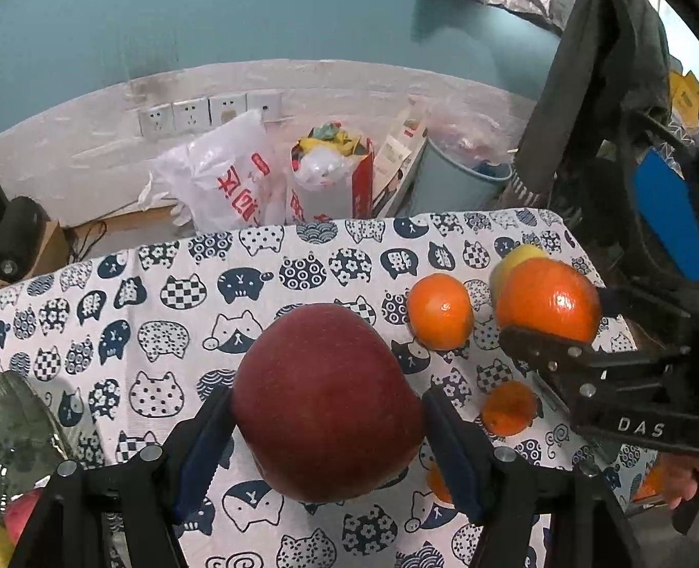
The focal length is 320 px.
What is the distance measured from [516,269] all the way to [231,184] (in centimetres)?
59.1

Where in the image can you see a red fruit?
(22, 513)

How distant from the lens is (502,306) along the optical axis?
0.518ft

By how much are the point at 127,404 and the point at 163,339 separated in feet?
0.196

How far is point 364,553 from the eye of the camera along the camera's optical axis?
0.163m

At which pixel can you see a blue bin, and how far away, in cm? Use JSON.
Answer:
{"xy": [457, 176], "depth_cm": 68.0}

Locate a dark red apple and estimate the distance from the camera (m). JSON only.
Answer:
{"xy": [326, 402], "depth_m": 0.081}

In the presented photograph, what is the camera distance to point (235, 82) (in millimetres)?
566

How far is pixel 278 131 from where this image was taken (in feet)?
2.305

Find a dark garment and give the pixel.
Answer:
(596, 62)

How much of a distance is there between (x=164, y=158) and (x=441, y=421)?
0.681 m

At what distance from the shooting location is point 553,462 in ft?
0.734

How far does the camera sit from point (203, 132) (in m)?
0.634

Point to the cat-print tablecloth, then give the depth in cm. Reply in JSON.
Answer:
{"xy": [164, 330], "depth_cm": 21.7}

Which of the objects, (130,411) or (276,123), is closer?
(130,411)

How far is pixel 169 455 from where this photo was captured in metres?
0.064

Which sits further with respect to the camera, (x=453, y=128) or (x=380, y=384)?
(x=453, y=128)

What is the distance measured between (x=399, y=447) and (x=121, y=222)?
953 mm

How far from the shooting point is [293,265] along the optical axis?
0.929 ft

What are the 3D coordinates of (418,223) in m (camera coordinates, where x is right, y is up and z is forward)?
(0.074, 0.065, 0.331)

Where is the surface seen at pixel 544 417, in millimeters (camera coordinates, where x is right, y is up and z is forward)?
(199, -128, 253)

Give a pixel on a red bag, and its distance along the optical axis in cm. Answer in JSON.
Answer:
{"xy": [334, 176], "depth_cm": 57.9}

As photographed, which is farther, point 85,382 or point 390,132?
point 390,132
